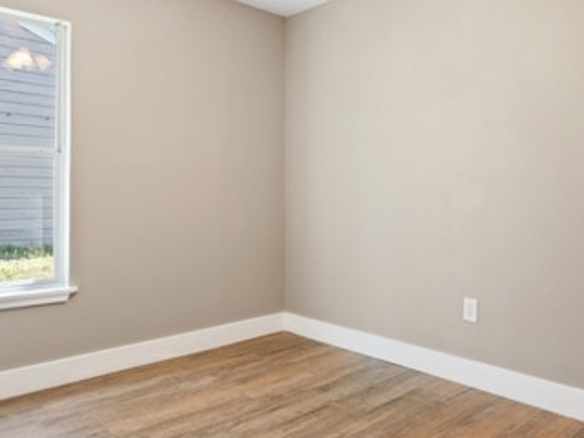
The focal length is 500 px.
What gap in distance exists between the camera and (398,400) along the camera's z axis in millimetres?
2617

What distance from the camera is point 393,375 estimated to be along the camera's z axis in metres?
2.96

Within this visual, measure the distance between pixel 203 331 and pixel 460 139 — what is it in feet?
6.74

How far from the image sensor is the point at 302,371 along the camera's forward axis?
3.01m

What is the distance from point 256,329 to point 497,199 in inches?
76.5

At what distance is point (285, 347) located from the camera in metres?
3.46

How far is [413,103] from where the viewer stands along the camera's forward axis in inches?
118

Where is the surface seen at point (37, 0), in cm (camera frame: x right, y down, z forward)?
(-137, -118, 264)

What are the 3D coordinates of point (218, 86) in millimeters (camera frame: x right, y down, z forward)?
(-506, -922, 3407)

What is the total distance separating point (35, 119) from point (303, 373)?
6.89 ft

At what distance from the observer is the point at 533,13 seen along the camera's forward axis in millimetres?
2459

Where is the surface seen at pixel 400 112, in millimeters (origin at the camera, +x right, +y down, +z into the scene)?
(681, -671, 3065)

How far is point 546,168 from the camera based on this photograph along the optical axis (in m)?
2.44

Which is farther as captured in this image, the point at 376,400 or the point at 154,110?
the point at 154,110

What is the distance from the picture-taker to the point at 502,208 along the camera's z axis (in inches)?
103

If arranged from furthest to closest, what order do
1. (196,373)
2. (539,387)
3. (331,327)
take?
(331,327) → (196,373) → (539,387)

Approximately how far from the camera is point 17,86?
2.68m

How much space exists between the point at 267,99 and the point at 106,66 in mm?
1212

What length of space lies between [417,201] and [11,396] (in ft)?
8.07

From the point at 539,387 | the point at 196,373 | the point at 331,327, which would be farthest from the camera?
the point at 331,327

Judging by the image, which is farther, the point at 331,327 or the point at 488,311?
the point at 331,327

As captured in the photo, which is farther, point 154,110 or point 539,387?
point 154,110

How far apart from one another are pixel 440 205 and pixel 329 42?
144 cm
